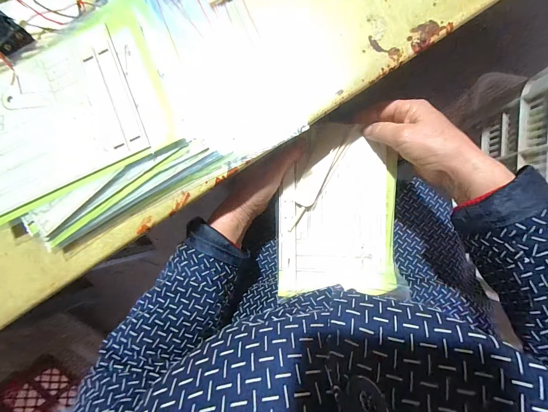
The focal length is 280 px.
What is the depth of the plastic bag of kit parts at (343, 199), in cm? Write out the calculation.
Edges: (346, 124), (346, 289)
Real size ≈ 20.2 cm
Size in the image = 289 − 124 = 165 px
Distance = focal length × real size / size in the image = 280 × 20.2 / 165 = 34.3 cm
